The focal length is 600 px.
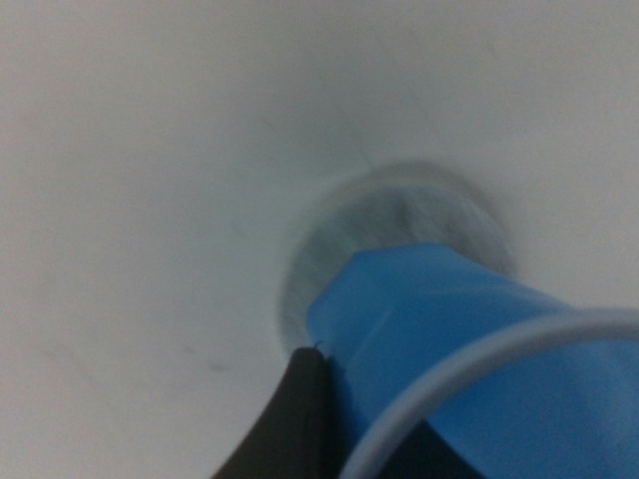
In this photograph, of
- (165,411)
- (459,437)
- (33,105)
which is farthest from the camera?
(165,411)

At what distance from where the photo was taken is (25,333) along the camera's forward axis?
0.197m

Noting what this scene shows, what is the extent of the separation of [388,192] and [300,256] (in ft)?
0.124

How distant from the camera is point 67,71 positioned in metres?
0.187

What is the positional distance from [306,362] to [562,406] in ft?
0.364

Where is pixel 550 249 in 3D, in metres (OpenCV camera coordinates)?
(0.085, 0.004, 0.222)

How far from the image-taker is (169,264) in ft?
0.660

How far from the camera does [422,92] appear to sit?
20.7 centimetres

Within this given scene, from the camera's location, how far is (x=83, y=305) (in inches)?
7.83

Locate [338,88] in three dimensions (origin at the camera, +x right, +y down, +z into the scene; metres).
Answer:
(0.006, -0.051, 0.202)

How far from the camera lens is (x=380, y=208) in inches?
8.26

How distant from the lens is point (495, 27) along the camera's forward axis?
0.681ft

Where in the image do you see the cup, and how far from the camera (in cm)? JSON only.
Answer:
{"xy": [474, 347], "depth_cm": 17.9}

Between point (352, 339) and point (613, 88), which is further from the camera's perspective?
point (613, 88)

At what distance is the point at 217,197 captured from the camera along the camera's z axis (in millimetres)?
200

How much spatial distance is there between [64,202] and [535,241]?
0.536ft

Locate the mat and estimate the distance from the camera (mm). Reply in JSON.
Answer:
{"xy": [402, 218], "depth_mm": 211}

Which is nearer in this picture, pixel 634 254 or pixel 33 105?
pixel 33 105

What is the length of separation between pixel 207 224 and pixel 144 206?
0.068 ft
